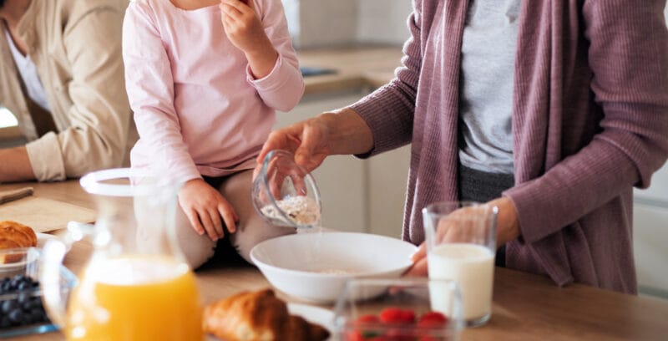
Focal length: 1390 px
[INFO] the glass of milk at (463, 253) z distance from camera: 1.66 m
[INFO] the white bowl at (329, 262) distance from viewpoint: 1.86 m
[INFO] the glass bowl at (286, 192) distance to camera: 1.84 m
